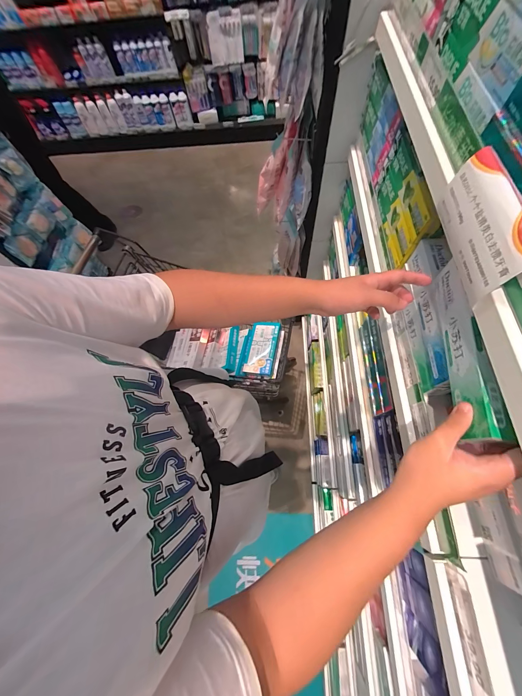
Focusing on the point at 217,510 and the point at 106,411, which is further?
the point at 217,510

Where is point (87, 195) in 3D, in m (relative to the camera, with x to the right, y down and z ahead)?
(-1.389, -1.224, 2.059)

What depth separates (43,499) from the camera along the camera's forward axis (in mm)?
179

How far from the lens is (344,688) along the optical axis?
863 mm

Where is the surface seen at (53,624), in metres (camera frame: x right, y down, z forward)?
(-0.124, 0.166, 0.154)

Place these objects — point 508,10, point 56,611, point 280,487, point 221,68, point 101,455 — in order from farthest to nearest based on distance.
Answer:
point 221,68 > point 280,487 > point 508,10 > point 101,455 > point 56,611

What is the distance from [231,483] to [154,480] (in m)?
0.145

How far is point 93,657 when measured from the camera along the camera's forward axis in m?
0.159

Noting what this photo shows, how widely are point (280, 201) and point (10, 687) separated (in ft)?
3.263

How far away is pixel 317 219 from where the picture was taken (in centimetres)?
94.1

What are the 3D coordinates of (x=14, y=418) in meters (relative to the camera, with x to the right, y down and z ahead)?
(-0.176, 0.050, 0.184)

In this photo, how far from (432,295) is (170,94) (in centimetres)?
273.7

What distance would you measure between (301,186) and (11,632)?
3.110 ft

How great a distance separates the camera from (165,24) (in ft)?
5.749

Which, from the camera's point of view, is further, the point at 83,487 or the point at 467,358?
the point at 467,358

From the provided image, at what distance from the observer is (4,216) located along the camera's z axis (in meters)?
1.041

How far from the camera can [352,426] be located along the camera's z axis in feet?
2.570

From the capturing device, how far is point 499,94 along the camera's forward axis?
10.56 inches

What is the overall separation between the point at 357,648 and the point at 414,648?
520 millimetres

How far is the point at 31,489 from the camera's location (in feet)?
0.578

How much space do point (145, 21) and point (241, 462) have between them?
2779 millimetres

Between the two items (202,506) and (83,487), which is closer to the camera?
(83,487)

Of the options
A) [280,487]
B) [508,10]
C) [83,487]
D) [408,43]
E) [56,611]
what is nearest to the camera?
[56,611]
